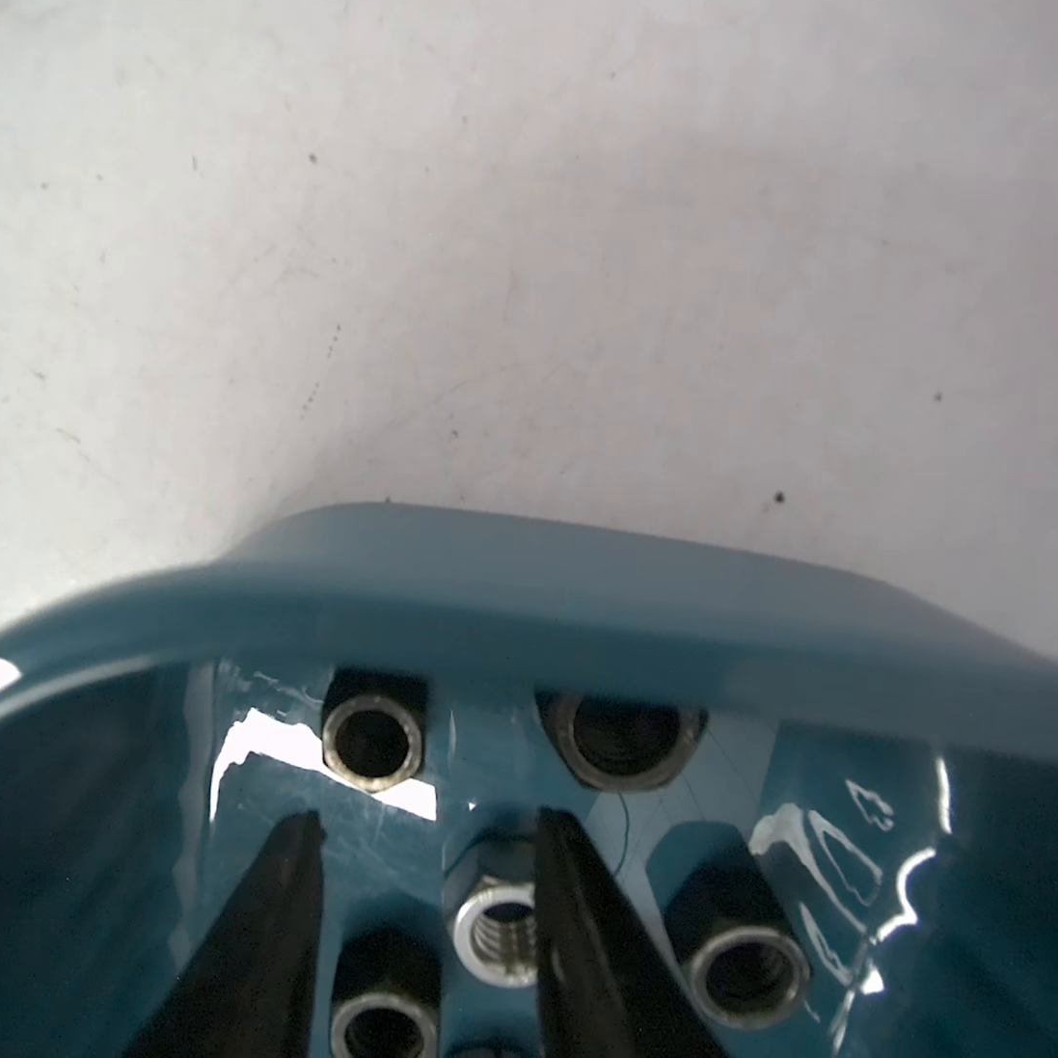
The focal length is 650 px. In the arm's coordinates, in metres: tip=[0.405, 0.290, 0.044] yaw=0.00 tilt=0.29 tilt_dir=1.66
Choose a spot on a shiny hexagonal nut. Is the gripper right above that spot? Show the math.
Shiny hexagonal nut: pixel (493, 875)
Where the gripper would land: (443, 761)
Error right in the picture: about 0.008 m
Error up in the picture: about -0.016 m
Picture right, in the arm's axes = (cos(yaw), sin(yaw)) = (cos(0.00), sin(0.00)) = (1.000, 0.000)
Picture up, in the arm's axes = (-sin(yaw), cos(yaw)) = (0.000, 1.000)
Move = error right * picture right + error up * picture up = 0.008 * (1.000, 0.000) + (-0.016) * (0.000, 1.000) = (0.008, -0.016) m
Goal = tip + move = (0.405, 0.290) + (0.008, -0.016) = (0.413, 0.274) m
Distance to move = sqrt(0.008^2 + (-0.016)^2) = 0.018 m
Lined up (within 0.02 m)? 0.018 < 0.02, so yes
